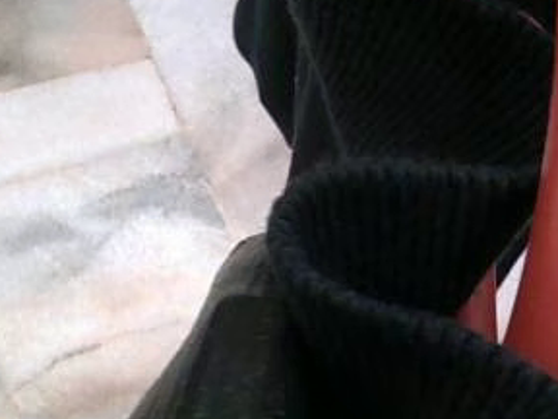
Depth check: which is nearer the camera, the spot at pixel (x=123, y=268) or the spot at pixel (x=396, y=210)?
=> the spot at pixel (x=396, y=210)
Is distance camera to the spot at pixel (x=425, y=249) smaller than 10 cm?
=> yes
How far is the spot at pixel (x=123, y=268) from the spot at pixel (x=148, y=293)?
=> ~4.1 cm
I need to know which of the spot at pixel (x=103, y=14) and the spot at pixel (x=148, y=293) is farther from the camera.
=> the spot at pixel (x=103, y=14)
